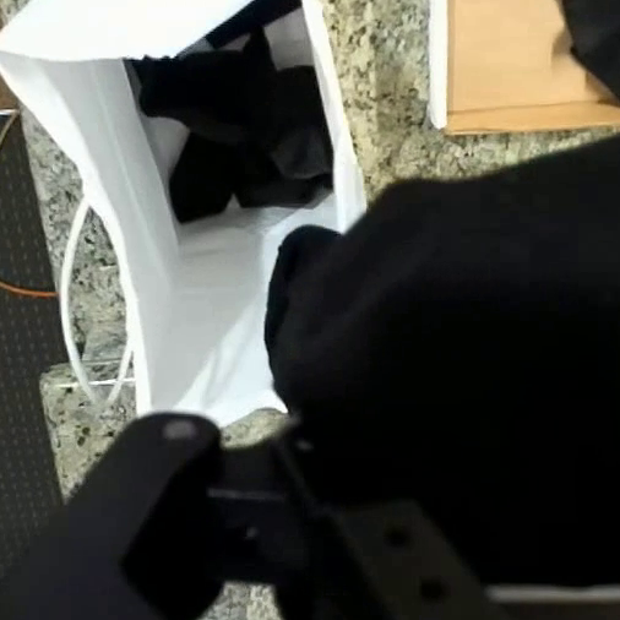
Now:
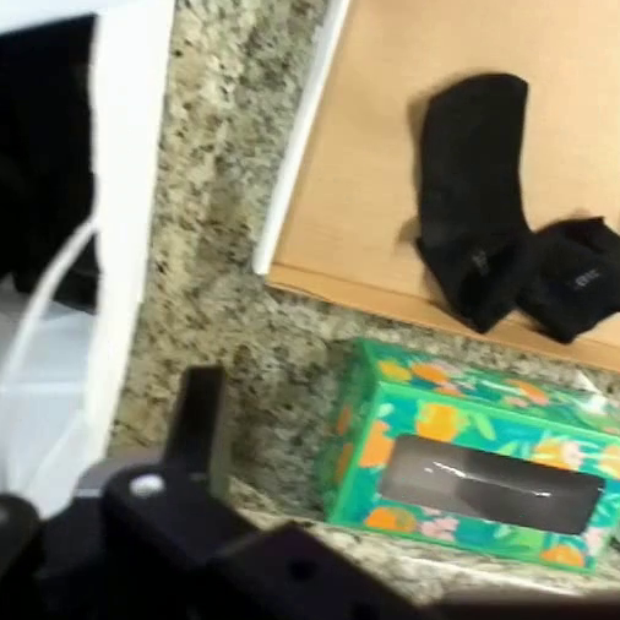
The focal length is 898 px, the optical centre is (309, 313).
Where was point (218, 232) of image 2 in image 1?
[392, 102]
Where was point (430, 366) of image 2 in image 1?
hidden
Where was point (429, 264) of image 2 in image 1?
[589, 67]
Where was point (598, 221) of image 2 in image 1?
out of view
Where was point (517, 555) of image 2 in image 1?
out of view
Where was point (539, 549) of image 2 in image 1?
out of view
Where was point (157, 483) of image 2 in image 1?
on the gripper
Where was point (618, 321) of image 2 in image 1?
out of view
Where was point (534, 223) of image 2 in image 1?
out of view
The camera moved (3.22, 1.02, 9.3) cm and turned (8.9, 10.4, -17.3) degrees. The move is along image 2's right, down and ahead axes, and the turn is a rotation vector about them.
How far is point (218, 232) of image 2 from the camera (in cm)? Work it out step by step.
Match in image 1: (392, 102)
Lens distortion: small
Without the rotation = (392, 102) rotated by (-8.9, -10.4, 17.3) degrees = (267, 253)
Disparity in x = 267 - 218 = 49 px
Pixels from centre = 267 - 309 = -42 px
Depth = (focal length · move right - pixels from centre · move ahead) / disparity = (898 · 3.22 - (-42) · 9.3) / 49 = (2891.56 - (-390.6)) / 49 = 3282.16 / 49 = 67.0 cm
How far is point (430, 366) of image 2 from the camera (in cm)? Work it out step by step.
Match in image 1: hidden, so can't triangulate
Depth ≈ 70.4 cm
